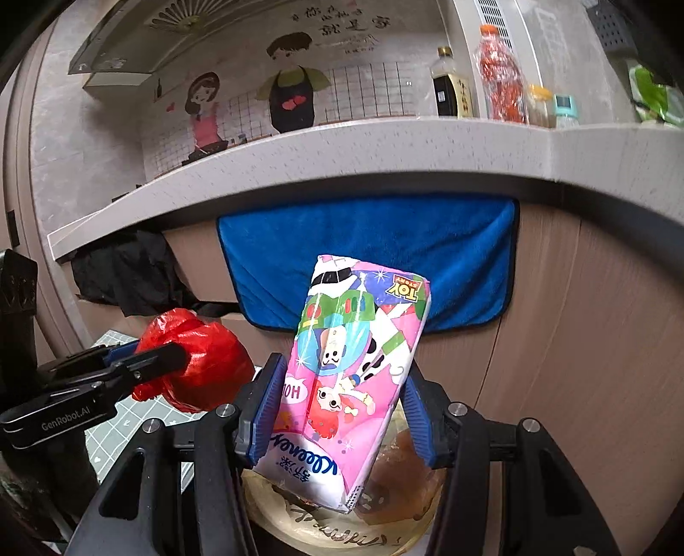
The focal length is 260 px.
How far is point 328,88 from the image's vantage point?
0.66m

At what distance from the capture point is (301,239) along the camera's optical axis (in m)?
0.29

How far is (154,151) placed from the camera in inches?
34.47

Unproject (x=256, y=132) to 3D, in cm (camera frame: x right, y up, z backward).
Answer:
(-29.8, 55.3, -77.2)

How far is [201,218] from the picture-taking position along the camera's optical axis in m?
0.32

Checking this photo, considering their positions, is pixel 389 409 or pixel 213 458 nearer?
pixel 213 458

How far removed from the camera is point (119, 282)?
0.40 m

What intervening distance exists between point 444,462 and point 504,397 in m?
0.37

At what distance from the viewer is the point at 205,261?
0.35m

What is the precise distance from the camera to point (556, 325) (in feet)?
0.71

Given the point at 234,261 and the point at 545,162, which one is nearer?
the point at 545,162

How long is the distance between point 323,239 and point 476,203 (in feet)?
0.56

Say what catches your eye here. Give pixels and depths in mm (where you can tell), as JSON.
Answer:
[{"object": "lined trash bin", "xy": [410, 521]}, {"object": "Kleenex tissue pack", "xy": [354, 367], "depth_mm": 102}]

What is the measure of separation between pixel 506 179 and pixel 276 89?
32.86 inches

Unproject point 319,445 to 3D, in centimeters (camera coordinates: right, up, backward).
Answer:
(-0.9, -6.3, -9.4)

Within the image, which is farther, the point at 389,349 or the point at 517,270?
the point at 517,270

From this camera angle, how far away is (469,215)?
0.24 m

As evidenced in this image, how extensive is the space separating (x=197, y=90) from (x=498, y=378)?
1304 millimetres
